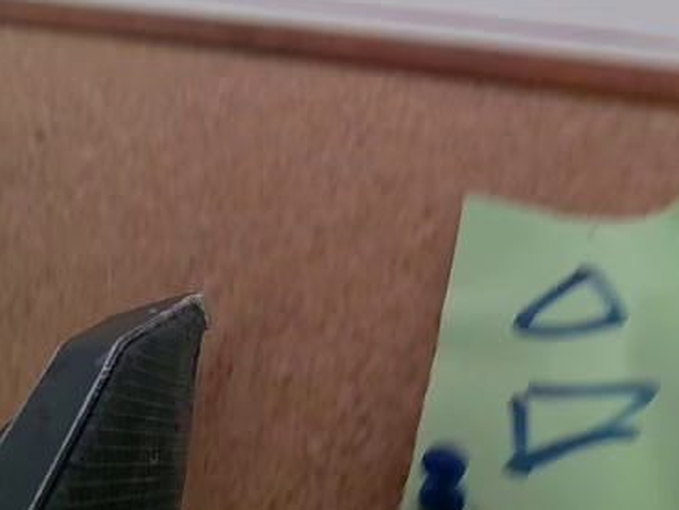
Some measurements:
Prompt: depth check: the small blue pushpin located at (x=440, y=483) beyond the point at (x=276, y=192)?
Response: No

Prompt: I'm trying to tell which is farther from the camera, the point at (x=26, y=91) or the green note located at (x=586, y=394).
Response: The point at (x=26, y=91)

Prompt: Based on this photo, what's the distance between the green note located at (x=586, y=394) and the point at (x=276, y=192)? In cm, please. A rough figure will do.
Response: Approx. 9 centimetres

Prompt: distance from camera to the point at (x=643, y=301)? In cm, please. A rough figure will do.
Response: Approx. 14 centimetres

Prompt: How far into the scene is the point at (x=280, y=164), counting from the camera? In cm, please. A rough figure will do.
Response: Approx. 19 centimetres

Prompt: how much further back is the point at (x=232, y=41) compared to the point at (x=587, y=483)
In cm, please. A rough figure will do.
Response: Approx. 13 centimetres

Prompt: How far does the camera sit from the point at (x=446, y=74)? In cm, please. A rough figure will do.
Response: Approx. 21 centimetres

